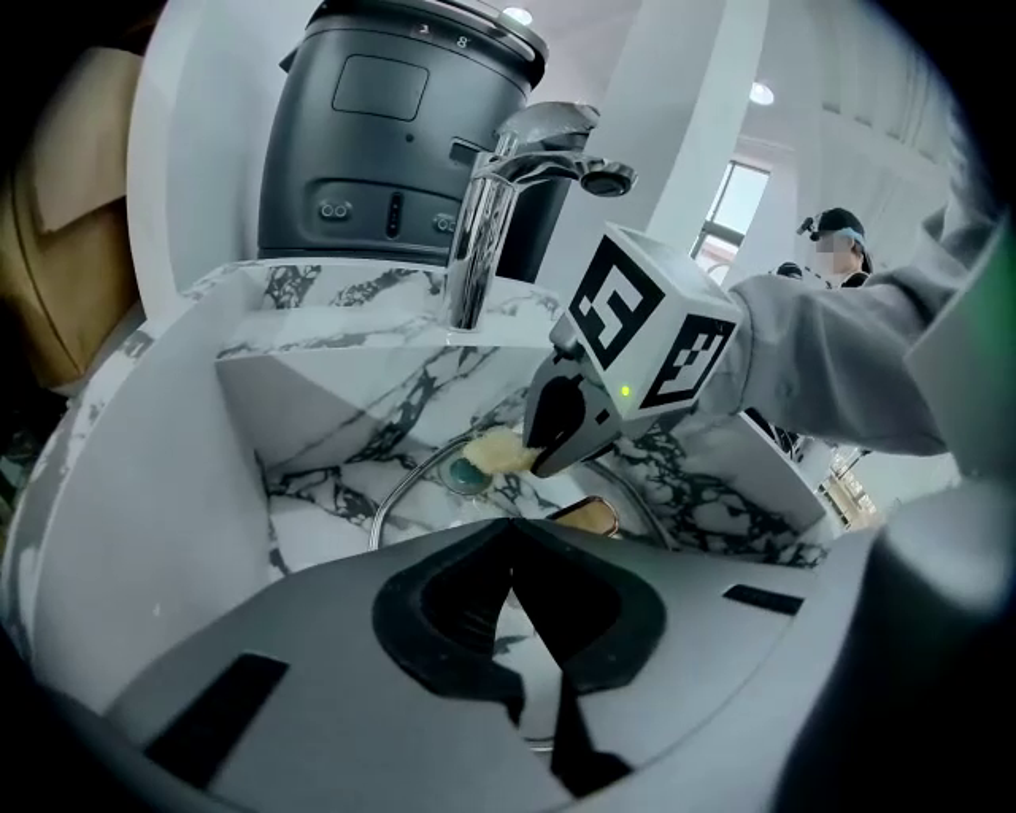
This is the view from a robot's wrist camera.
### I'm curious how wide the sponge at x=496, y=453 is.
a) 10.8 centimeters
b) 3.3 centimeters
c) 5.9 centimeters
d) 19.6 centimeters
c)

### Ranking the chrome faucet at x=470, y=280 and the sponge at x=496, y=453 by distance from the camera, which comes out farther?
a) the chrome faucet
b) the sponge
b)

